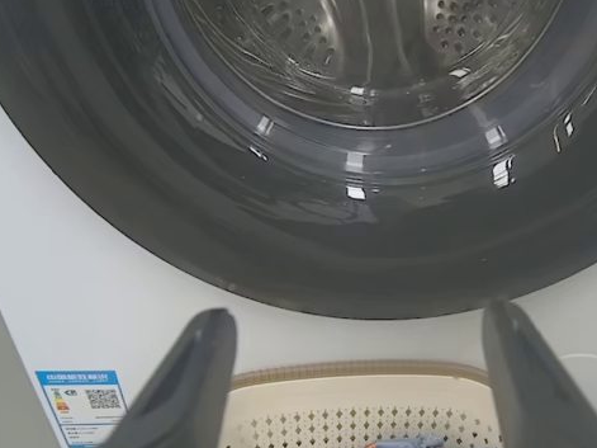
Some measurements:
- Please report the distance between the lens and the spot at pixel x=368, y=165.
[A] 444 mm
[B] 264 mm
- [A]
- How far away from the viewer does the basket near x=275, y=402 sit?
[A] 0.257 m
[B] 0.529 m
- [B]
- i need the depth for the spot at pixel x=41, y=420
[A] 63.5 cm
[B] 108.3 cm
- [A]
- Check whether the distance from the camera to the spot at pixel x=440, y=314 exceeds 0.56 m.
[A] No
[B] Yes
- [A]
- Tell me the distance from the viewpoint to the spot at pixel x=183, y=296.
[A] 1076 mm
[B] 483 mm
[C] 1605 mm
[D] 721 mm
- [B]
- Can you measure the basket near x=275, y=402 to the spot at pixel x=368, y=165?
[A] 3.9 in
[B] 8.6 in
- [B]
